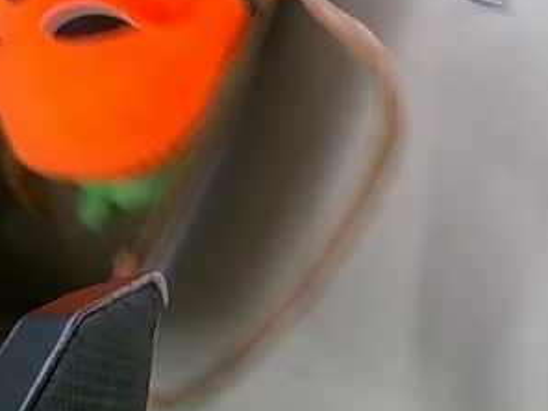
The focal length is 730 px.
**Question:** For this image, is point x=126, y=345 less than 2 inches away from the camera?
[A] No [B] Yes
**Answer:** [A]

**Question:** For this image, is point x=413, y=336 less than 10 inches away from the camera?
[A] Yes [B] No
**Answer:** [A]

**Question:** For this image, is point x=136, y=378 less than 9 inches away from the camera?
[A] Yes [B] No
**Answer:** [A]

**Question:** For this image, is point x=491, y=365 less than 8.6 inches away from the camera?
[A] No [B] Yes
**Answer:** [B]

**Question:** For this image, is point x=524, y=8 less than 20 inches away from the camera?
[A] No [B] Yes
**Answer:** [B]

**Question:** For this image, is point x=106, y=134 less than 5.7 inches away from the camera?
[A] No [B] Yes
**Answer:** [A]

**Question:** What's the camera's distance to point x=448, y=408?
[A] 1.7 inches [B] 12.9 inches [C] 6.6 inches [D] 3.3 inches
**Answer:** [C]

